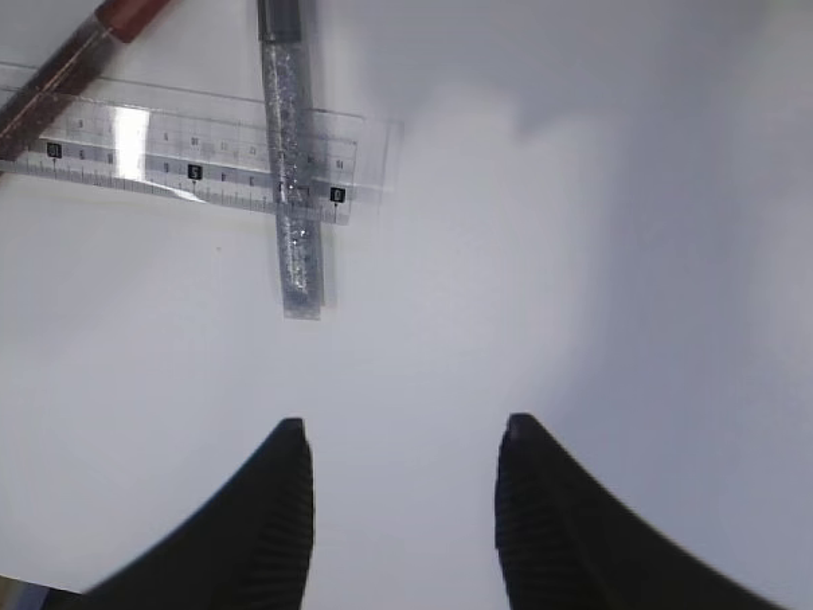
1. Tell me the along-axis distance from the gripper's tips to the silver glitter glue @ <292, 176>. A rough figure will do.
12cm
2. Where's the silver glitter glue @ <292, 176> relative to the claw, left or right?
left
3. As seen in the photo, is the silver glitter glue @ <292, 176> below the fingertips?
no
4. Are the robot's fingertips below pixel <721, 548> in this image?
no
